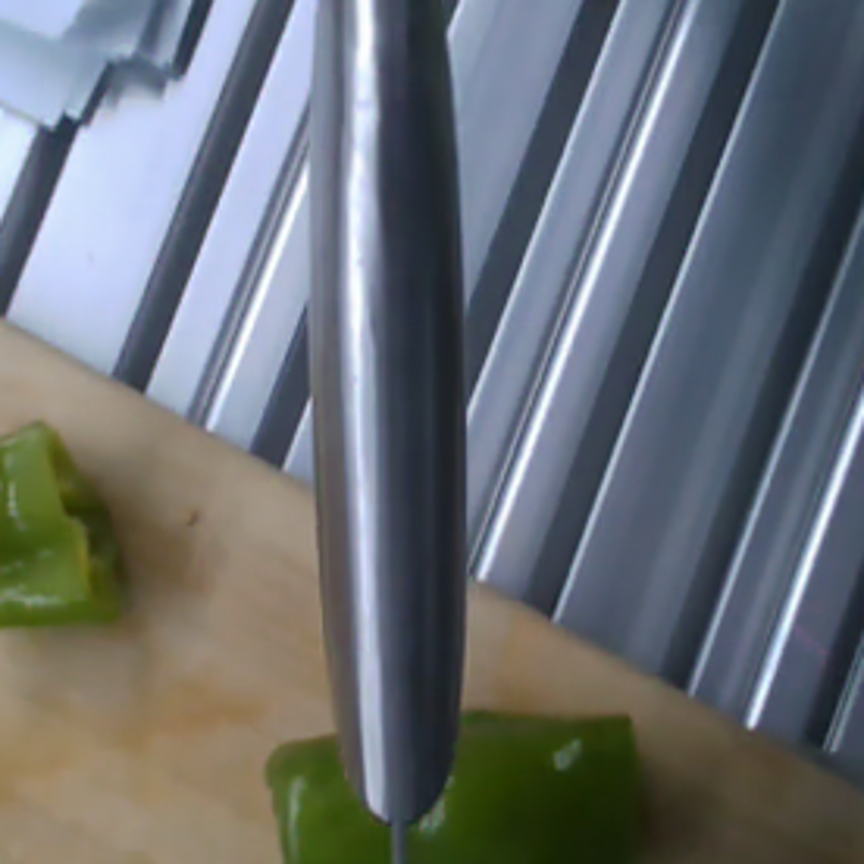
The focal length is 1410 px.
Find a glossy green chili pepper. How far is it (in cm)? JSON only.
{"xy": [26, 511], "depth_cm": 31.8}
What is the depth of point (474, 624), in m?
0.346
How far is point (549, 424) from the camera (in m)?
0.368
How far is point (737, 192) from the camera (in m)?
0.375
